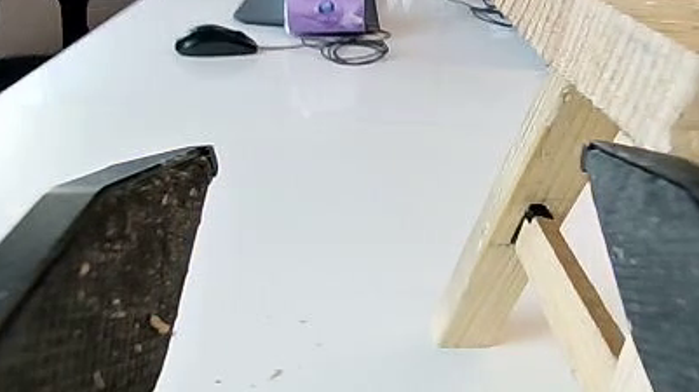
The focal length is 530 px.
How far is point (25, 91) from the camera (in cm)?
55.2
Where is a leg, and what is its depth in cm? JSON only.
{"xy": [539, 173], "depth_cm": 24.0}
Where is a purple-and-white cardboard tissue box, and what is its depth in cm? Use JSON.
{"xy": [323, 7], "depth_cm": 76.5}
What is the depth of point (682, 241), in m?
0.069
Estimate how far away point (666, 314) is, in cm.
7.2
